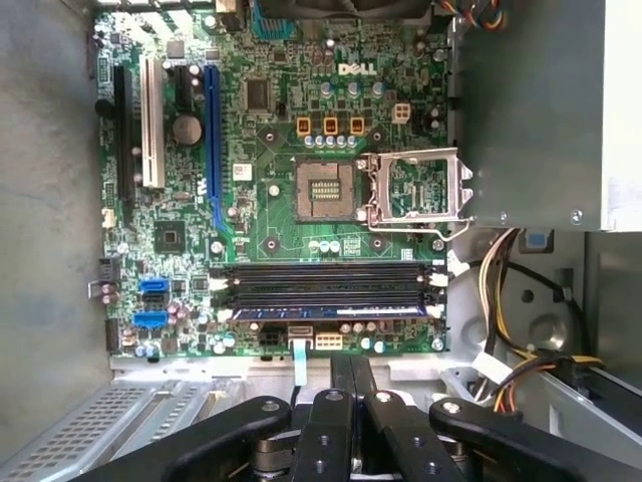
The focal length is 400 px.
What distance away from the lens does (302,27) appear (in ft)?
0.885

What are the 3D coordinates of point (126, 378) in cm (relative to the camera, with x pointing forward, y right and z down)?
(29.6, -14.7, 10.0)

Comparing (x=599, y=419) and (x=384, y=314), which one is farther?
(x=384, y=314)

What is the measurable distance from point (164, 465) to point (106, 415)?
19.5cm

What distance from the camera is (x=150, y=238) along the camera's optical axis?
0.924 feet

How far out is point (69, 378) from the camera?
24.7cm

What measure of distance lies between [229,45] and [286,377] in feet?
0.802

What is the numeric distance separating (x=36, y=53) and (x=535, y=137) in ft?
0.890

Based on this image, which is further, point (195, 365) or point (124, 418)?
point (195, 365)

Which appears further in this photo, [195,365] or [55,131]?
[195,365]

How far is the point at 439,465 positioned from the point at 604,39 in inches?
5.90

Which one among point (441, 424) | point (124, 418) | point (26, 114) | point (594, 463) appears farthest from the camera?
point (124, 418)

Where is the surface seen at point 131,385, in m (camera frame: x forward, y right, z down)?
(0.285, -0.138, 0.101)

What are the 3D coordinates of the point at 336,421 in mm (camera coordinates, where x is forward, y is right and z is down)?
(98, 4, 44)

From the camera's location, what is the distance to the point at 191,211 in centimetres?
28.1

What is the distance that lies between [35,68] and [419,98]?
0.238 m

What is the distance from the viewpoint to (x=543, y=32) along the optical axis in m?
0.174

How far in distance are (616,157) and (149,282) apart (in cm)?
26.9

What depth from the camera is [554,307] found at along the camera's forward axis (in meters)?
0.297

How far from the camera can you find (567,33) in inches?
6.19

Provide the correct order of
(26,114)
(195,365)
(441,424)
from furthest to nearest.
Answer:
(195,365), (26,114), (441,424)

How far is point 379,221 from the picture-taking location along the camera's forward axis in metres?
0.277

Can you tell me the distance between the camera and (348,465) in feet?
0.260
